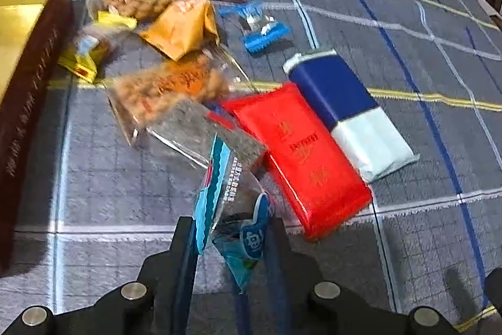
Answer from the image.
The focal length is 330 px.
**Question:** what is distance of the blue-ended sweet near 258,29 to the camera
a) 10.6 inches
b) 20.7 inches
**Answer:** a)

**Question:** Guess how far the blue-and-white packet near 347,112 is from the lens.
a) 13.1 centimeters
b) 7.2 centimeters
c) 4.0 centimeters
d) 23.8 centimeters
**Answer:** d)

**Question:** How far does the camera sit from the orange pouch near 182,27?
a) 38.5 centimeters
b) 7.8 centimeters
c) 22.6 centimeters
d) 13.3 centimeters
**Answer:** c)

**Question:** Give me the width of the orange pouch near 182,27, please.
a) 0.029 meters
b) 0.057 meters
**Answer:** b)

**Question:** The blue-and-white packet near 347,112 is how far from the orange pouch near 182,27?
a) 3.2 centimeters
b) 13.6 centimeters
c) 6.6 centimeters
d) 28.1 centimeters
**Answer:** b)

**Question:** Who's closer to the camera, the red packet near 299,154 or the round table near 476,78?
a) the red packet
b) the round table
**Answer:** a)

